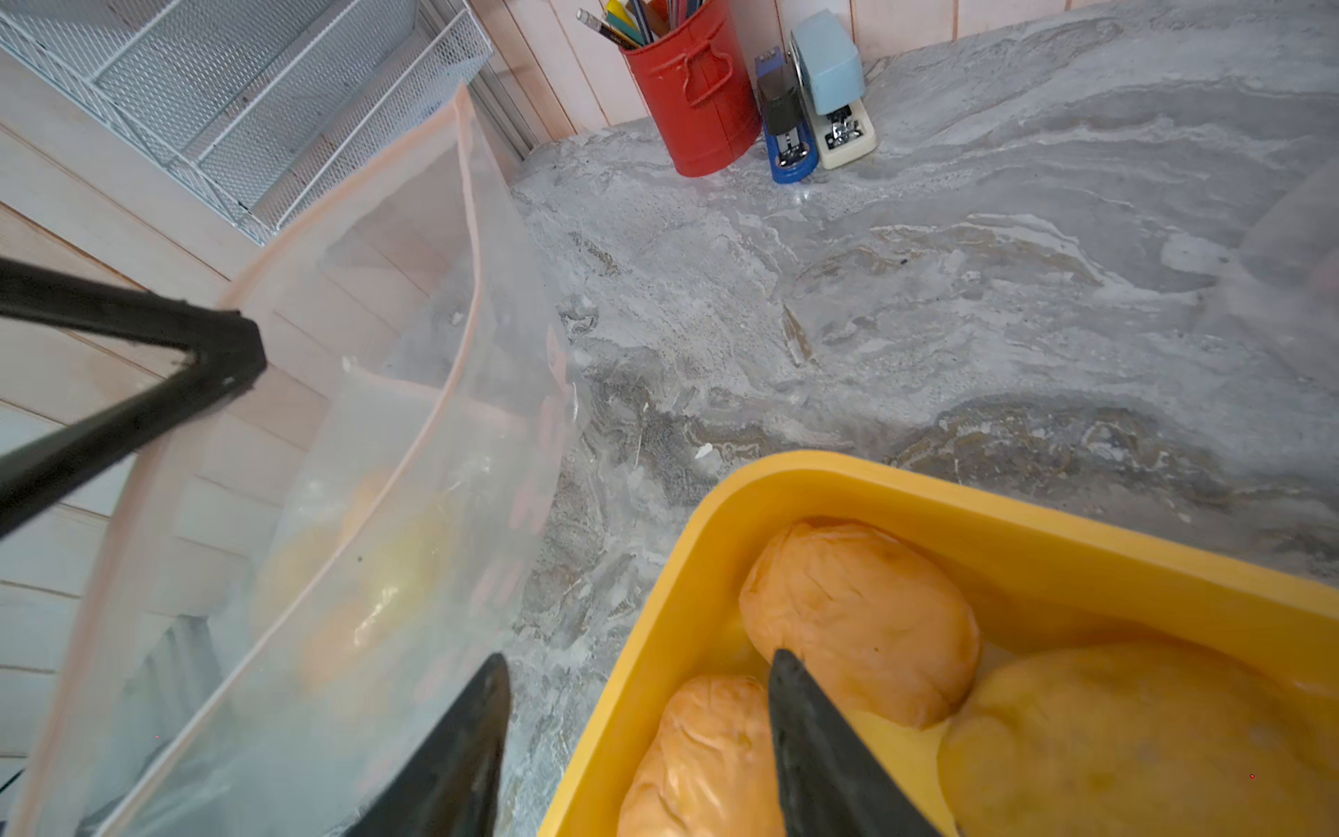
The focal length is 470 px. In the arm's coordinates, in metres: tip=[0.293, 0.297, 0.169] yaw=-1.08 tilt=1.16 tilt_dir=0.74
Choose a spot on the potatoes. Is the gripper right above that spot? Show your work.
Potatoes: pixel (863, 615)
Where the gripper would land: (817, 736)
Offset right in the picture ≈ 0.034 m
Offset up in the picture ≈ 0.030 m
Picture right, in the arm's axes = (cos(yaw), sin(yaw)) = (cos(-1.08), sin(-1.08)) = (0.471, -0.882)
Picture up, in the arm's axes = (-sin(yaw), cos(yaw)) = (0.882, 0.471)
Move = offset right × picture right + offset up × picture up = 0.034 × (0.471, -0.882) + 0.030 × (0.882, 0.471) = (0.042, -0.016) m
New position = tip + move = (0.293, 0.297) + (0.042, -0.016) = (0.335, 0.281) m
Length of the move = √(0.042² + (-0.016)²) = 0.045 m
Lined up (within 0.02 m)? 0.045 ≥ 0.02, so no
